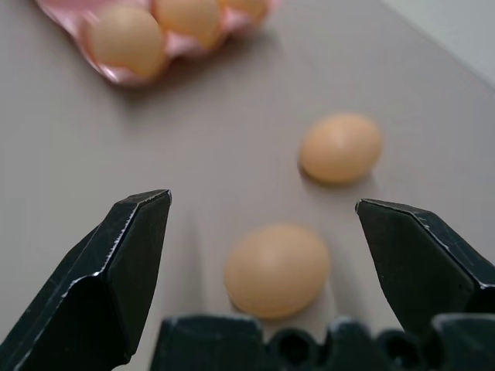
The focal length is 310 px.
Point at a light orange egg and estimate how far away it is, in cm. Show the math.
Pixel: (126, 36)
Edge pixels: (88, 26), (164, 47)
Apparent span = √((164 - 88)² + (47 - 26)²) = 79 px
Physical span ≈ 4.4 cm
Distance = focal length · physical span / apparent span = 310 · 4.4 / 79 = 17.3 cm
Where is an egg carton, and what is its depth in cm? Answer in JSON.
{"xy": [74, 15], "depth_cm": 17.9}
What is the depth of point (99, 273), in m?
0.056
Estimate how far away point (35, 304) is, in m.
0.053
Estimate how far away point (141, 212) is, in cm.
7.3
